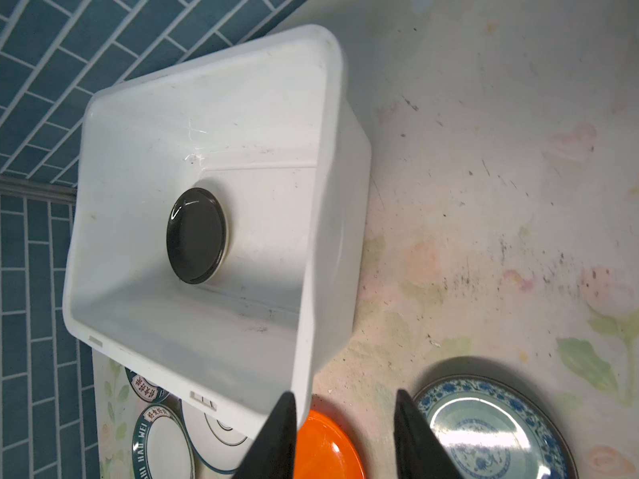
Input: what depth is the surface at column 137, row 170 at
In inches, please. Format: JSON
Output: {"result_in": 17.8}
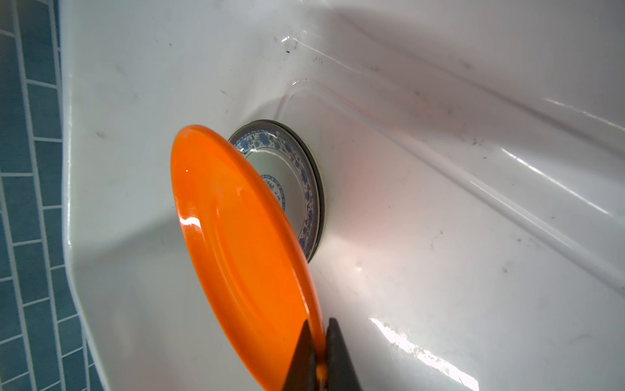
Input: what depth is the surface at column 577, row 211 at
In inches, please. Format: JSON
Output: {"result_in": 4.6}
